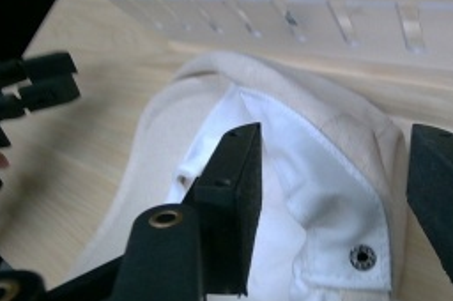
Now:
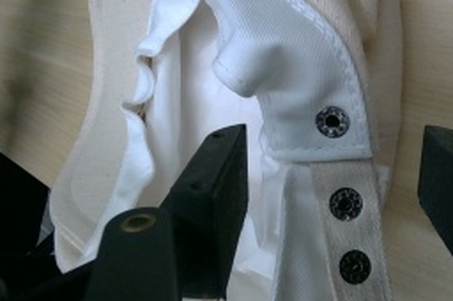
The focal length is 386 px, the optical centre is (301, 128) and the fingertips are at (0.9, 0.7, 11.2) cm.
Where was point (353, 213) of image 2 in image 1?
out of view
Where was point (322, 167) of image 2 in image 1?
[350, 294]
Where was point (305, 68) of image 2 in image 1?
[350, 214]
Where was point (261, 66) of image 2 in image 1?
[321, 208]
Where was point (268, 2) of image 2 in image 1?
[329, 164]
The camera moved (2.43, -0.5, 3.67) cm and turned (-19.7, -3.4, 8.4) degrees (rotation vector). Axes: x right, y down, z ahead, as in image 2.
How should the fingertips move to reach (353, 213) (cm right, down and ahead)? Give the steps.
In image 1: out of view, so can't triangulate
Depth by eye: about 10.6 cm
Right of the camera = (x - centre x) * depth / focal length = (353 - 301) * 10.6 / 386 = 1.4 cm
Down from the camera = (y - centre y) * depth / focal length = (213 - 128) * 10.6 / 386 = 2.3 cm
Offset = (right, down, depth) - fingertips = (1.4, 2.3, 10.6) - (0.9, 0.7, 11.2) = (0.5, 1.6, -0.6) cm
Would closing now pinch that exact spot? maybe
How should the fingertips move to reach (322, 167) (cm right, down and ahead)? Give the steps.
In image 1: (350, 294)
Lens distortion: small
Corrected for the turn = (350, 294) rotated by (19.7, 3.4, -8.4) degrees = (382, 144)
Parallax in x = 382 - 322 = 60 px
Pixels from centre = 382 - 301 = 81 px
Depth = (focal length * move right - pixels from centre * move ahead) / parallax = (386 * 2.43 - 81 * 3.67) / 60 = (937.98 - 297.27) / 60 = 640.71 / 60 = 10.7 cm
Right of the camera = (x - centre x) * depth / focal length = (322 - 301) * 10.7 / 386 = 0.6 cm
Down from the camera = (y - centre y) * depth / focal length = (167 - 128) * 10.7 / 386 = 1.1 cm
Offset = (right, down, depth) - fingertips = (0.6, 1.1, 10.7) - (0.9, 0.7, 11.2) = (-0.3, 0.4, -0.5) cm
Would closing now pinch that exact spot? yes
